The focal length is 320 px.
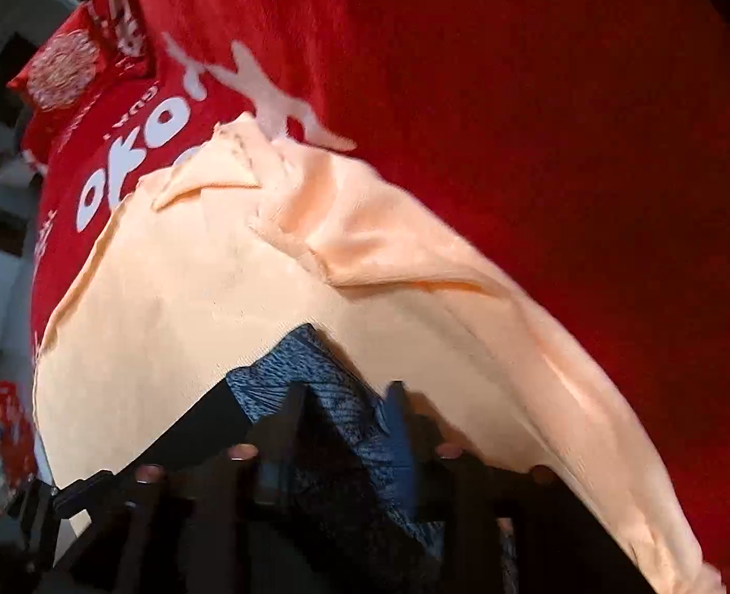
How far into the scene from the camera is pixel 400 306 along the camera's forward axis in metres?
0.141

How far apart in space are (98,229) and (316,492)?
323 mm

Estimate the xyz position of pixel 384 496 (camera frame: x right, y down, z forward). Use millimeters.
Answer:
(8, 74, 102)

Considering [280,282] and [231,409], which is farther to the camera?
[280,282]

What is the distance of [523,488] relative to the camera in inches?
2.56

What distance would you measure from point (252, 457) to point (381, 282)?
9.1 centimetres

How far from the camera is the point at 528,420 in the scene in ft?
0.385

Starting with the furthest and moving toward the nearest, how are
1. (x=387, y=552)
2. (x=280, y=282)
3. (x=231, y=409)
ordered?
1. (x=280, y=282)
2. (x=231, y=409)
3. (x=387, y=552)

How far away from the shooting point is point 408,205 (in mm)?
143

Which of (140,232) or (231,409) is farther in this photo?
(140,232)

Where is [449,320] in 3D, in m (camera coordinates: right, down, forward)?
(0.037, 0.010, 0.135)

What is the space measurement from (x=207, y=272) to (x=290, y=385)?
9.8cm

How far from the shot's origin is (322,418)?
115 millimetres

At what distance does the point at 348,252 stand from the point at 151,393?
14.6 cm

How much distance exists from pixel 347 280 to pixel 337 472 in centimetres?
8.0

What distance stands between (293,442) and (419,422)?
0.039 m

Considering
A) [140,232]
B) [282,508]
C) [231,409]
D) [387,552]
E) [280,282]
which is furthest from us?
[140,232]

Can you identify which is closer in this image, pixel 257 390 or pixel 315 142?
pixel 257 390

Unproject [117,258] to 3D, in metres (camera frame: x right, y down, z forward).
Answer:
(-0.202, -0.034, 0.202)

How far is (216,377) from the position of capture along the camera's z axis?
0.496 feet

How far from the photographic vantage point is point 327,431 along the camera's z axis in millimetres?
113

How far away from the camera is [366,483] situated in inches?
4.10

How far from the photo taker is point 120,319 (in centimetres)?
18.2
